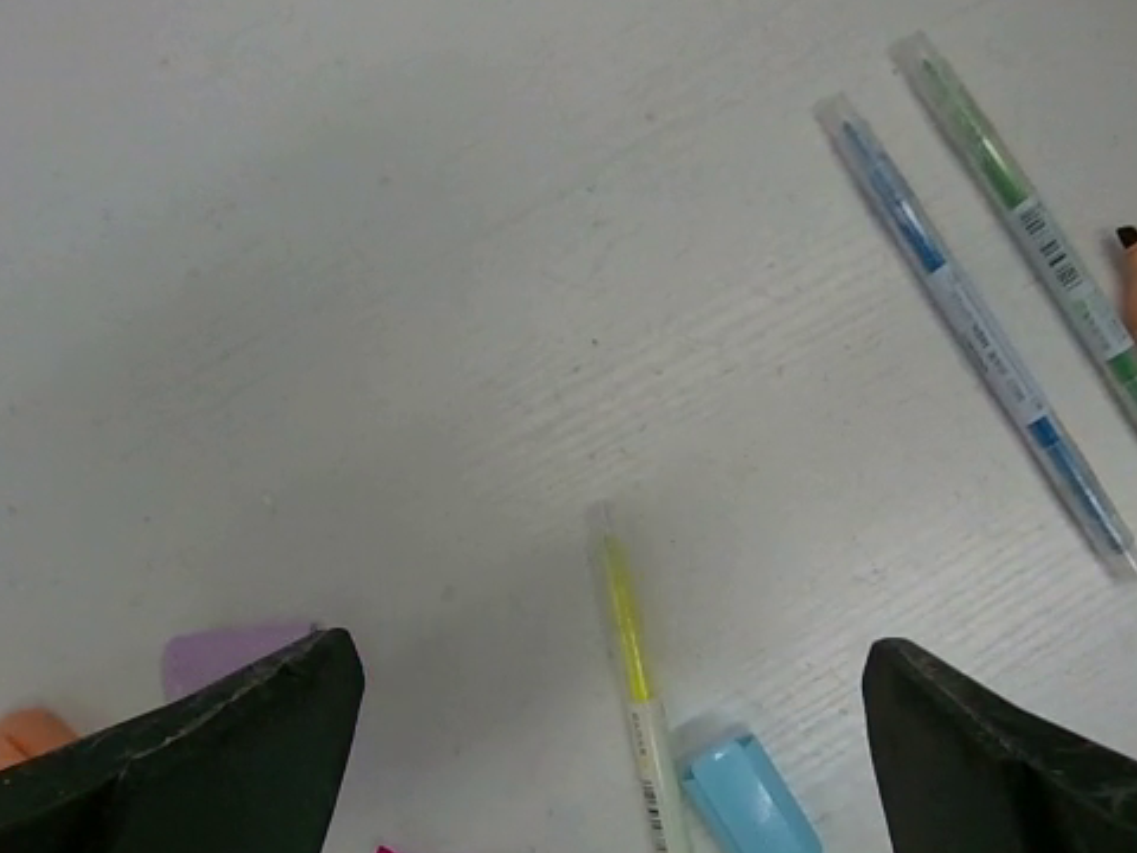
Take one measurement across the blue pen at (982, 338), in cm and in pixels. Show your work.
Physical size ≈ 15.6 cm
Opposite edges: (828, 100), (1134, 574)
Size in pixels = √((1134 - 828)² + (574 - 100)²) = 564 px
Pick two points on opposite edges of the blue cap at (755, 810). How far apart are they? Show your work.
Physical size ≈ 2.3 cm
Opposite edges: (714, 836), (787, 791)
Size in pixels = √((787 - 714)² + (836 - 791)²) = 86 px
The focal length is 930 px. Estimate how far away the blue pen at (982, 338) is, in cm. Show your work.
Distance from the camera = focal length × physical size / size in pixels = 930 × 15.6 / 564 = 25.7 cm
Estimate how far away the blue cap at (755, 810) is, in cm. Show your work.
Distance from the camera = focal length × physical size / size in pixels = 930 × 2.3 / 86 = 24.9 cm
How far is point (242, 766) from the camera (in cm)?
11.0
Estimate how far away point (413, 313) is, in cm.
25.1
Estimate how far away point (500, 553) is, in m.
0.255
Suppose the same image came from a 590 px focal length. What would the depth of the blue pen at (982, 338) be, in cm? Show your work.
Distance from the camera = focal length × physical size / size in pixels = 590 × 15.6 / 564 = 16.3 cm
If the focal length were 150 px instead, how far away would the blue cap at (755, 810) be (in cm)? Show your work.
Distance from the camera = focal length × physical size / size in pixels = 150 × 2.3 / 86 = 4.0 cm
